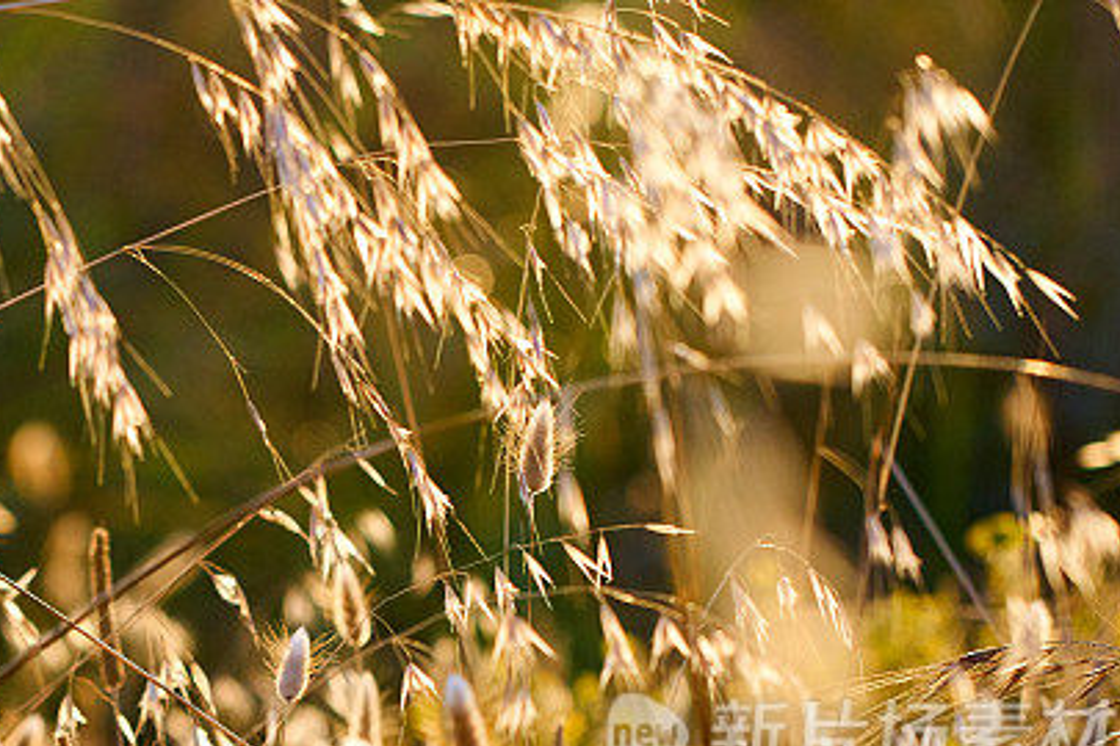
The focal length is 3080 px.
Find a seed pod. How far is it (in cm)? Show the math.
Location: (106, 606)
Opposite edges: (98, 529), (112, 689)
Size in the image = √((112 − 98)² + (689 − 529)²) = 161 px
True size ≈ 4.4 cm
Distance from the camera = focal length × true size / size in the image = 3080 × 4.4 / 161 = 84.2 cm
